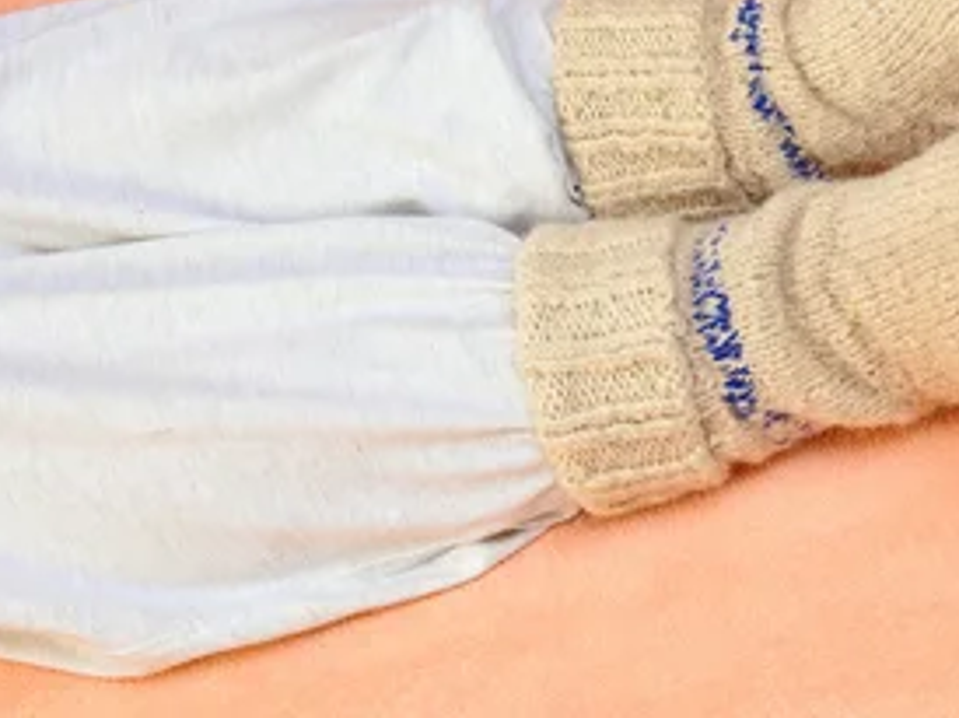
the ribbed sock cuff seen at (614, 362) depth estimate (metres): 1.22
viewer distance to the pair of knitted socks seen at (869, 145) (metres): 1.28
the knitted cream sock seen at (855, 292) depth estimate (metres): 1.22
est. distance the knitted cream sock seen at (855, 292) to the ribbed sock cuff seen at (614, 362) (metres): 0.09
